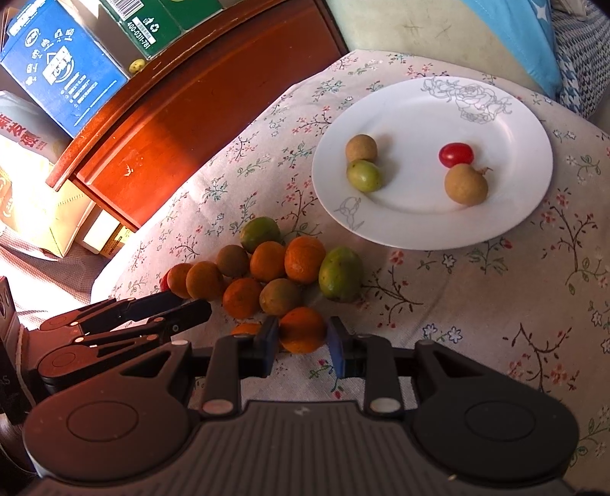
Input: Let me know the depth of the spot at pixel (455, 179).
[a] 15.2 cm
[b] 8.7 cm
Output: [a] 15.2 cm
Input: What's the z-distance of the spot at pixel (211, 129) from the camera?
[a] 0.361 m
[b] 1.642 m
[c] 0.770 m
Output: [a] 0.361 m
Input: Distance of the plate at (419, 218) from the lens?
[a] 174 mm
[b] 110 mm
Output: [a] 174 mm
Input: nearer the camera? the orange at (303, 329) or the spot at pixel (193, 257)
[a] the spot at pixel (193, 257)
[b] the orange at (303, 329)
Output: [b] the orange at (303, 329)
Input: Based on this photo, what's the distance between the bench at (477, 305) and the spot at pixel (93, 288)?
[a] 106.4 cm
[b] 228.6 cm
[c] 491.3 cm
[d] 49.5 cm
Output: [d] 49.5 cm
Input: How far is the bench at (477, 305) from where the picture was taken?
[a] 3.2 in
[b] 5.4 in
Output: [b] 5.4 in
